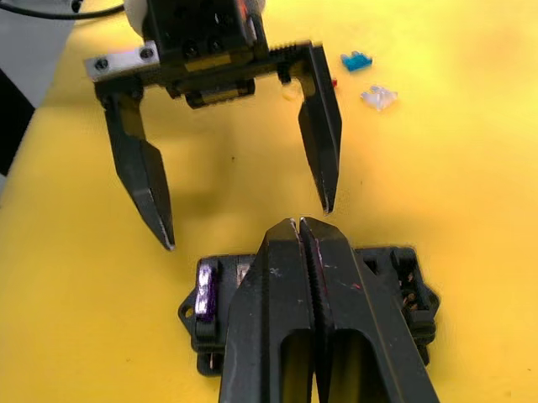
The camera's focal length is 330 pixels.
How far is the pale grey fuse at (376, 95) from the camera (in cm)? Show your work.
Real size ≈ 1.9 cm
Endpoints: (367, 91), (391, 103)
Size in pixels = √((391 − 367)² + (103 − 91)²) = 27 px
Depth = focal length × real size / size in pixels = 330 × 1.9 / 27 = 23.2 cm
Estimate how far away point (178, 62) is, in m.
0.136
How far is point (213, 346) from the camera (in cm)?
12.0
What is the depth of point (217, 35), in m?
0.130
